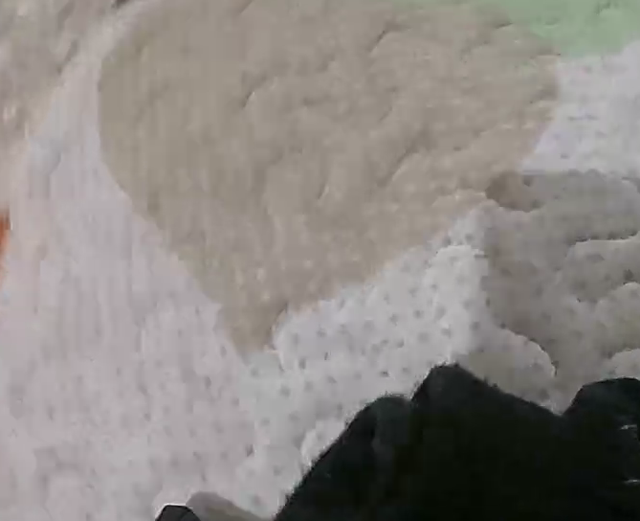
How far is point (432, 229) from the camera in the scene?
0.125 meters

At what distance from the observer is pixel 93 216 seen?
0.146 meters

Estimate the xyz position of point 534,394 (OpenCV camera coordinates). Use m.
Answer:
(0.042, 0.026, 0.109)

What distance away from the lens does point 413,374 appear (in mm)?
115

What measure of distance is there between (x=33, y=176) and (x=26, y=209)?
0.41 inches

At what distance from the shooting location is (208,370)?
124 millimetres

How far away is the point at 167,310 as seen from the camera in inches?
5.16

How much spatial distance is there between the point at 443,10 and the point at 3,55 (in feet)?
0.491

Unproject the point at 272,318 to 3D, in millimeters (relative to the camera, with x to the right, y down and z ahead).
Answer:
(-10, 12, 125)

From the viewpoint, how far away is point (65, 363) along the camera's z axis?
13.2cm

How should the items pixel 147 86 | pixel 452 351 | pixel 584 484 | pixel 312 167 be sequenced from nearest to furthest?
1. pixel 584 484
2. pixel 452 351
3. pixel 312 167
4. pixel 147 86

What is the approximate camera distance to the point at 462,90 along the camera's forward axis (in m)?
0.137

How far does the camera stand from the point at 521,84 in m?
0.134

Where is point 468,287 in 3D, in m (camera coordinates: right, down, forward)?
(0.031, 0.005, 0.119)

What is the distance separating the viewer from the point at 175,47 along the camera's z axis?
6.35 inches

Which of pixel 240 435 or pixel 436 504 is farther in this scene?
pixel 240 435

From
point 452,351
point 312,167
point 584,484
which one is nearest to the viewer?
point 584,484

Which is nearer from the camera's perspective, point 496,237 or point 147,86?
point 496,237

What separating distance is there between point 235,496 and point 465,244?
71mm

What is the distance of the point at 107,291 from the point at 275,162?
5.0cm

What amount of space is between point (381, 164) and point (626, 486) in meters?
0.086

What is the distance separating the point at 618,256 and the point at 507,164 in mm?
32

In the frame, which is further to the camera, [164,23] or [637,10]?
[164,23]
